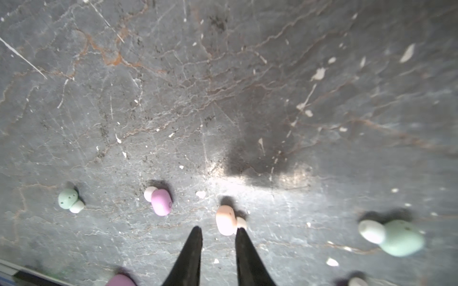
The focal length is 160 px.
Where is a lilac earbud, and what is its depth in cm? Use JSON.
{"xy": [161, 201], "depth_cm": 13.3}
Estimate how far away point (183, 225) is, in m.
0.15
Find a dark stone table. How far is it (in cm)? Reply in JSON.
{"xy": [223, 86], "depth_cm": 10.3}
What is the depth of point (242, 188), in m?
0.12
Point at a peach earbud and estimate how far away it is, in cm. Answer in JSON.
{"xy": [225, 220], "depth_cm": 12.3}
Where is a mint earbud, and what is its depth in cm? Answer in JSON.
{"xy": [68, 199], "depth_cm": 16.8}
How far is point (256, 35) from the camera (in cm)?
9.0
